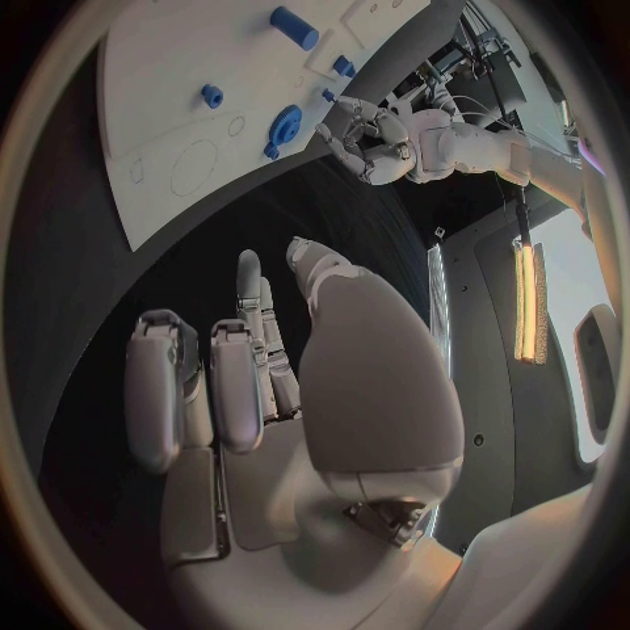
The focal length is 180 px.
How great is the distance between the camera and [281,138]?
0.23 meters

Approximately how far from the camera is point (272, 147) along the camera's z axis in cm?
22.8
